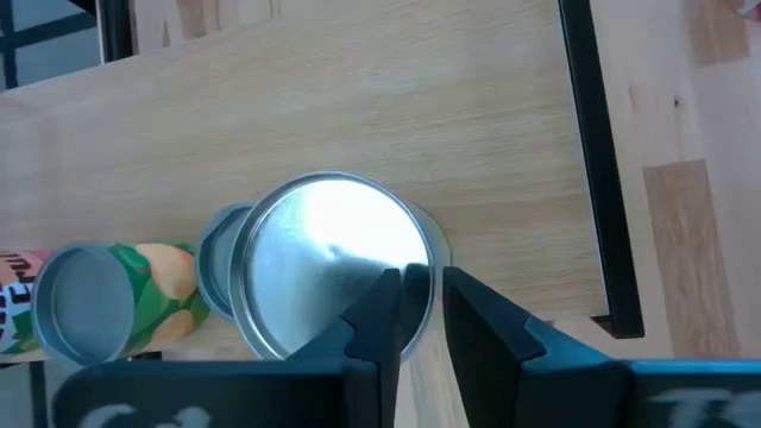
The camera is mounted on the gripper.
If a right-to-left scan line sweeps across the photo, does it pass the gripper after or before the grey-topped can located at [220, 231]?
before
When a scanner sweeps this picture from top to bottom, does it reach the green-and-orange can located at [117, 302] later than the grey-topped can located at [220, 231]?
yes
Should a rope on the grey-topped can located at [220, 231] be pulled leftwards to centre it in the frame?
no
